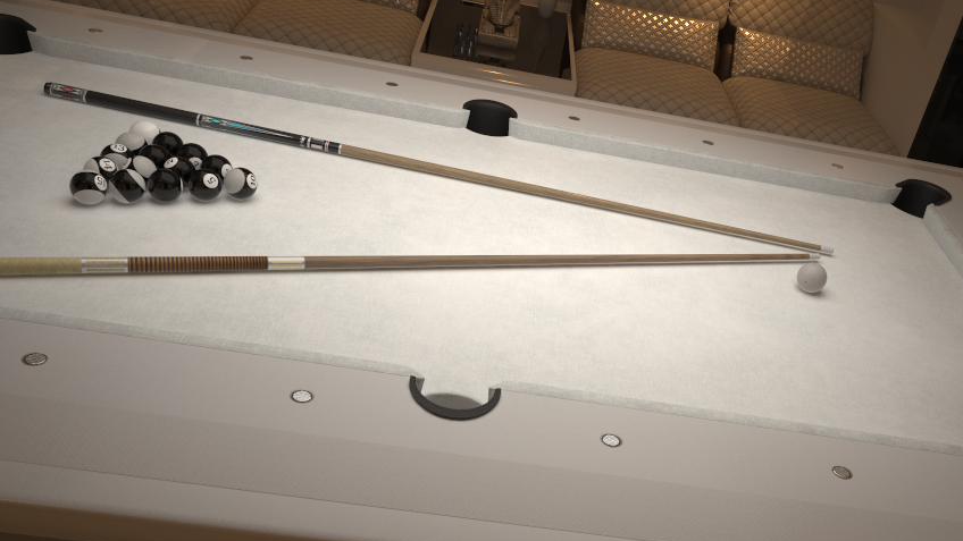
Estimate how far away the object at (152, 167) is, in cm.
178.8
